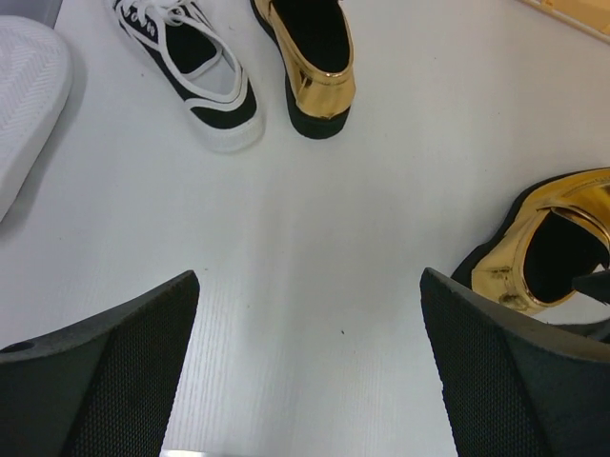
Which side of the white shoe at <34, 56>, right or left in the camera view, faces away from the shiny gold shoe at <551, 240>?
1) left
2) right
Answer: 1
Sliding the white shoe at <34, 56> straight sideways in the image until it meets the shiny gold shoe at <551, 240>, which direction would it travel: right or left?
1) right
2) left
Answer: 1
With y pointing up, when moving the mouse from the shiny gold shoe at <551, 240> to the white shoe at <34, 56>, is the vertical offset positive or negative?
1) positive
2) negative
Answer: 1
